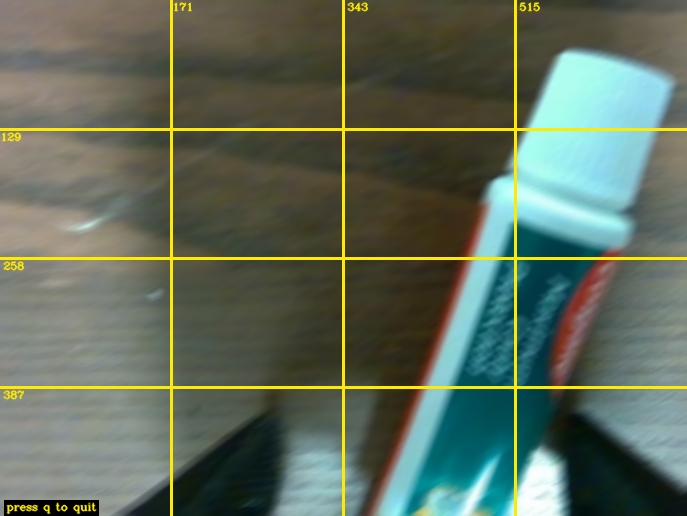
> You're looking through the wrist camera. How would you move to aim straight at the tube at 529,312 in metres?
right by 0.018, up by 0.036
